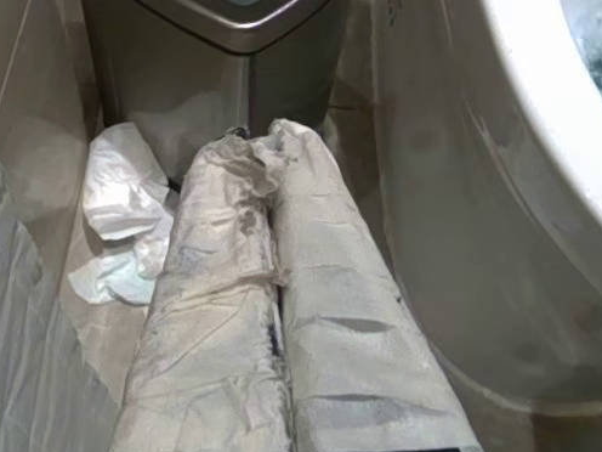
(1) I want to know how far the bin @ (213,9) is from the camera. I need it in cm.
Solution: 59.3 cm
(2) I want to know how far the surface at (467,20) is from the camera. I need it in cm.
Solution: 46.9 cm
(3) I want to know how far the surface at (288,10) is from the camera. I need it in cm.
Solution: 60.7 cm
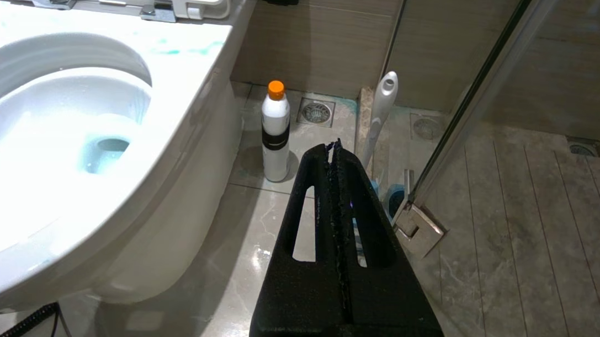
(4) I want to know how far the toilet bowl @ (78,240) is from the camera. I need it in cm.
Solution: 35.8 cm
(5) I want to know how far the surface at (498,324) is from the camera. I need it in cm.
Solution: 70.9 cm
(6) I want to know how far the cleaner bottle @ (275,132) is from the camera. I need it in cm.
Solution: 74.4 cm
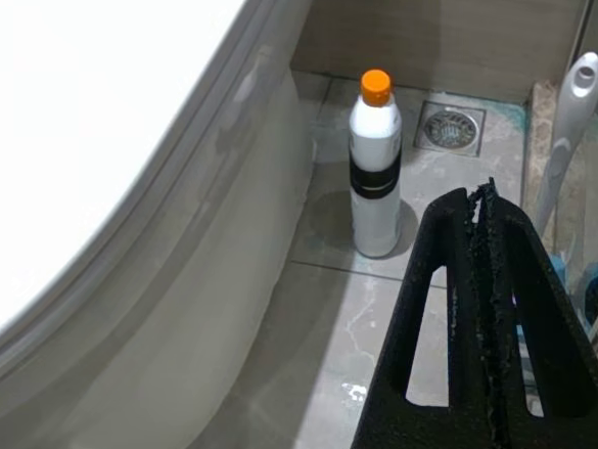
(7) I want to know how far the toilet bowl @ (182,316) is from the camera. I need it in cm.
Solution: 68.8 cm
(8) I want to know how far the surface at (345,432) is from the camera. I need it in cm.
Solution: 74.9 cm
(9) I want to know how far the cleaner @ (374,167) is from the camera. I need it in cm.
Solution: 74.2 cm
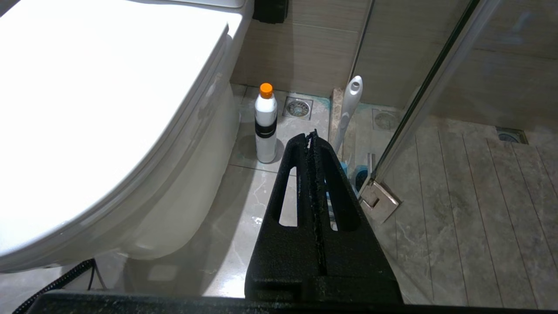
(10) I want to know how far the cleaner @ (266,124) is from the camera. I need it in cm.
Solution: 74.1 cm
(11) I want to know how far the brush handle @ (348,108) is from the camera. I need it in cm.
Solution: 49.3 cm
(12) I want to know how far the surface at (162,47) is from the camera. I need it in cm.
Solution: 48.3 cm
